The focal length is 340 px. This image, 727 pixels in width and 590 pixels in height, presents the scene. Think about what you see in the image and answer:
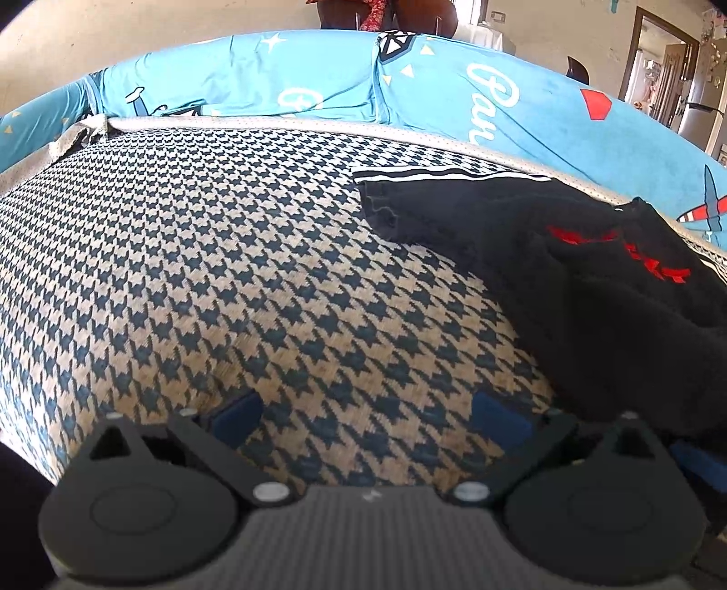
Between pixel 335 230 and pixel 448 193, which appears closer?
pixel 335 230

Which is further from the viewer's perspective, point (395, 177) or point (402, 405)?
point (395, 177)

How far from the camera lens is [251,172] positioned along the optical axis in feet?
1.157

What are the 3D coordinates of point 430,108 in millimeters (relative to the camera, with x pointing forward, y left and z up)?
(440, -91, 309)

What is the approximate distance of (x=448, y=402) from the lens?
175 millimetres

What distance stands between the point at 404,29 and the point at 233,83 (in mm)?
1220

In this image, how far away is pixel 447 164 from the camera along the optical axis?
0.394 metres

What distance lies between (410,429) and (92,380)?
0.194m

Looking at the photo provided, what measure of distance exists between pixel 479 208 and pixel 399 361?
197mm

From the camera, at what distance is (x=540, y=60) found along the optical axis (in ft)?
7.628

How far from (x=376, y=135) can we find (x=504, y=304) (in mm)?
349

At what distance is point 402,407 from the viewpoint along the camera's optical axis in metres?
0.171

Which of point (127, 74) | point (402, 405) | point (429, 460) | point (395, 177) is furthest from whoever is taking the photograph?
point (127, 74)

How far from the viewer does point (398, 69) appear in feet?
1.377

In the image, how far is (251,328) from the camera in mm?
198

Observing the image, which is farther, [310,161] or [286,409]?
[310,161]

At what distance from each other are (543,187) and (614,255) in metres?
0.137

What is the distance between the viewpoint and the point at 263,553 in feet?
0.143

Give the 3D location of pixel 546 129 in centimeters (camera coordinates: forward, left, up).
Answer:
(41.4, -27.0, 28.2)

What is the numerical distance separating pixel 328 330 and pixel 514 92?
18.28 inches

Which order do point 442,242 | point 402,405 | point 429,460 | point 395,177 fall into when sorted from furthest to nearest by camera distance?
1. point 395,177
2. point 442,242
3. point 402,405
4. point 429,460

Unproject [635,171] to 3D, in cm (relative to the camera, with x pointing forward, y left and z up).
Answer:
(39.8, -44.3, 23.6)

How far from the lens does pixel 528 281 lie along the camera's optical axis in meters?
0.240
